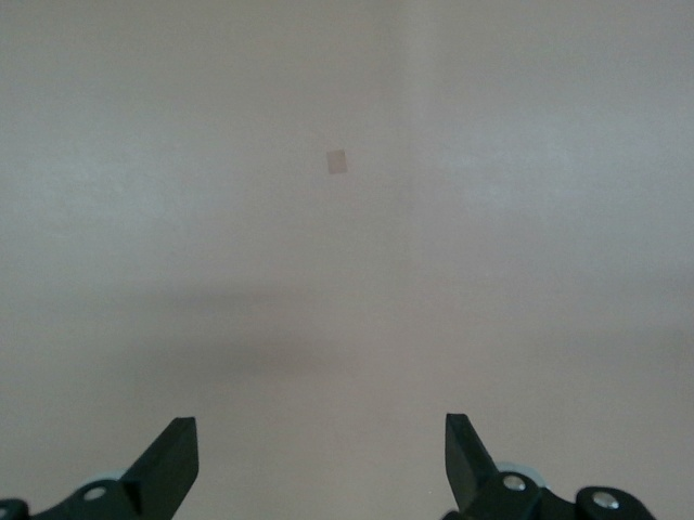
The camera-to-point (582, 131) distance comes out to 527 mm.
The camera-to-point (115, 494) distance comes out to 103 mm.
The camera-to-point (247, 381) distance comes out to 580 mm.
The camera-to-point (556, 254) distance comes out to 544 mm.
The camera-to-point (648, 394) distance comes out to 557 mm.
